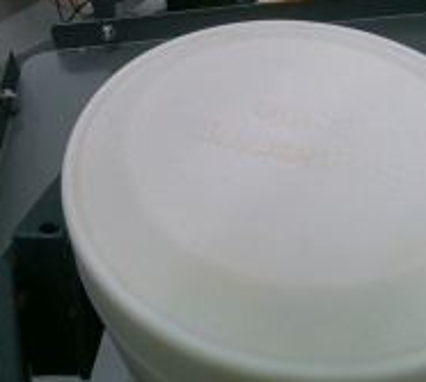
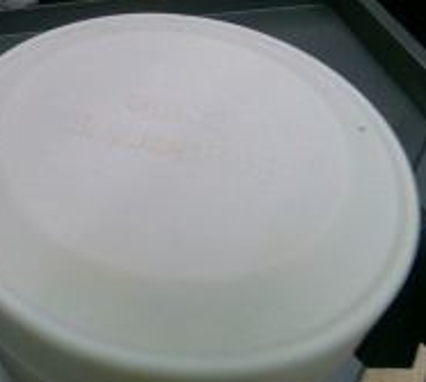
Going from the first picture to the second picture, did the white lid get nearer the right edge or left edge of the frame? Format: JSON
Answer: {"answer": "left edge"}
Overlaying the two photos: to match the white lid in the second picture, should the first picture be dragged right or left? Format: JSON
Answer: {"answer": "left"}
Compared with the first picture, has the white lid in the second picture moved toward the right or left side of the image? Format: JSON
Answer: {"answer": "left"}
